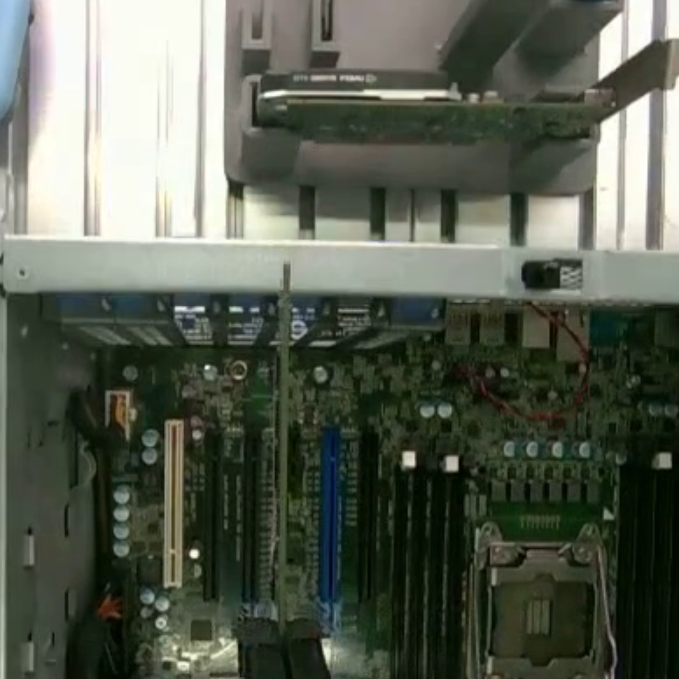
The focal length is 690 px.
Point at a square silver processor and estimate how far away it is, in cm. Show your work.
Position in the image: (538, 641)
Edge pixels: (469, 613), (606, 616)
Apparent span = sqrt((606 - 469)^2 + (616 - 613)^2) = 137 px
Actual span: about 7.6 cm
Depth = focal length * actual span / apparent span = 690 * 7.6 / 137 = 38.3 cm
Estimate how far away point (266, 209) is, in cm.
38.3
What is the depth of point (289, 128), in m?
0.34
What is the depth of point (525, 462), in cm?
37.2
